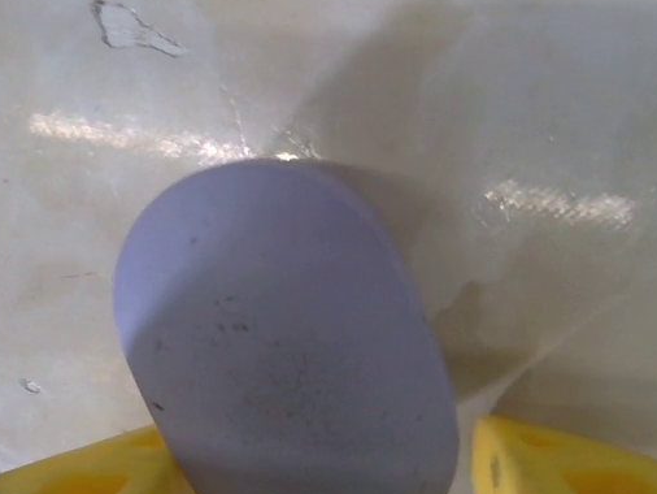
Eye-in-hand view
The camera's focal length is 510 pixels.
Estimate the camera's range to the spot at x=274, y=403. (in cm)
7.0 centimeters.
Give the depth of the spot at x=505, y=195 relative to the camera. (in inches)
3.3 inches.
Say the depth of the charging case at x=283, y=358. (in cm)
6.9 centimeters.
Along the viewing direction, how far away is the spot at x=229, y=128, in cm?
8.8 centimeters.
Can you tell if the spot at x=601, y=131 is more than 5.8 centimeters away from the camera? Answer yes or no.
Yes.
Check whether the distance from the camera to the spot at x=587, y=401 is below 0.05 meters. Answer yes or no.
No.
